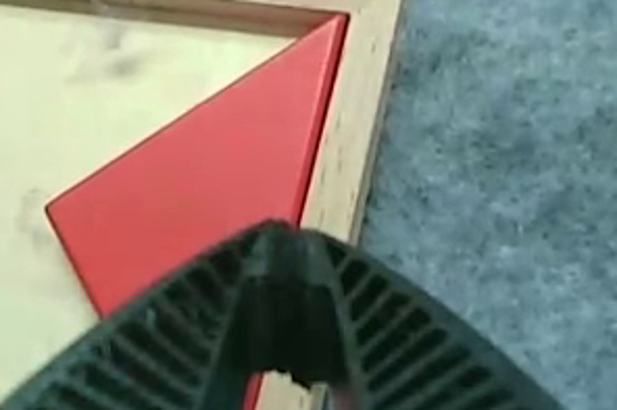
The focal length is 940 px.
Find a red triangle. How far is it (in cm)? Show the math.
Pixel: (228, 169)
Edges: (78, 273), (325, 113)
Apparent size = √((325 - 78)² + (273 - 113)²) = 294 px
Physical size ≈ 5.3 cm
Distance from the camera = focal length × physical size / apparent size = 940 × 5.3 / 294 = 16.9 cm
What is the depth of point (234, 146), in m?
0.175
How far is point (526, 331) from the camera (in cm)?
16.1
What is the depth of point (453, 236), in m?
0.170
